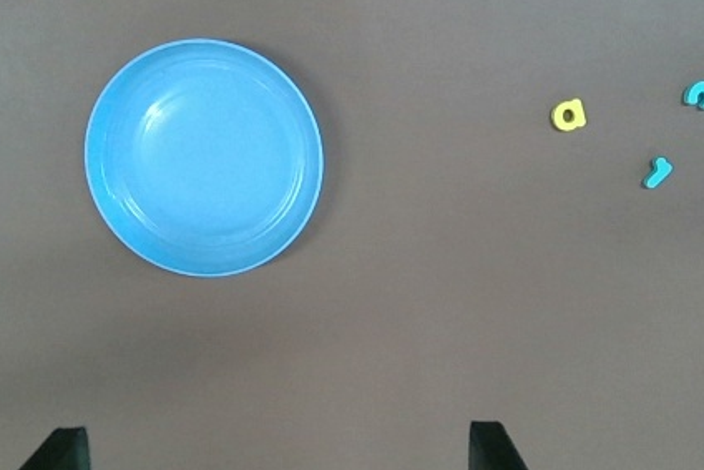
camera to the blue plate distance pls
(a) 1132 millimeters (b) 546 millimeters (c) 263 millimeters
b
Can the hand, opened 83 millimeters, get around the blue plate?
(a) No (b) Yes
a
